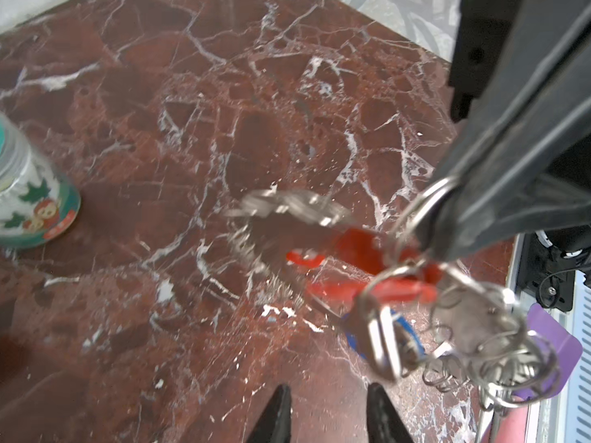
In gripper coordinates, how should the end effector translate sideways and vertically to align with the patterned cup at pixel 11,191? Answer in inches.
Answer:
left 9.9 inches and up 1.0 inches
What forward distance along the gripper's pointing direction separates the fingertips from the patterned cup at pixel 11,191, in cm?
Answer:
15.5 centimetres
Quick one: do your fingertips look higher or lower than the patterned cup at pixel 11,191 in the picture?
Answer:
lower
